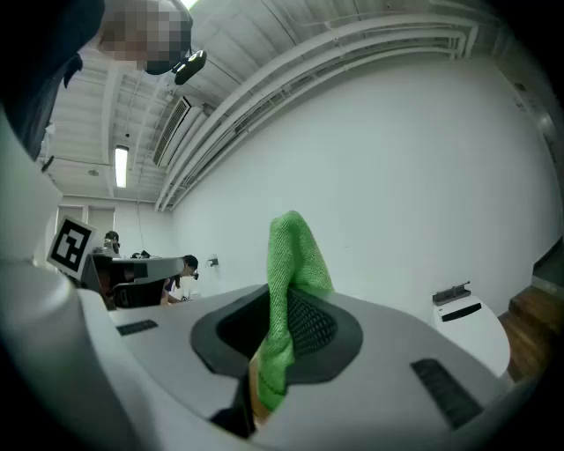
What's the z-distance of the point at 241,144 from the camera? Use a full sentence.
The range from the camera to the point at 241,144 is 1.663 m.

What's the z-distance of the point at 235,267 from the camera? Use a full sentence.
The range from the camera to the point at 235,267 is 1.560 m.

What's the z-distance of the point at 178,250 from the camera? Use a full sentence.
The range from the camera to the point at 178,250 is 2.820 m.

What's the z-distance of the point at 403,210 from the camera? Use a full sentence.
The range from the camera to the point at 403,210 is 0.713 m.

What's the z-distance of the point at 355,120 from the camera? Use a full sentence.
The range from the camera to the point at 355,120 is 0.888 m.

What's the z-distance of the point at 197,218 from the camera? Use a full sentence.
The range from the camera to the point at 197,218 is 2.212 m.

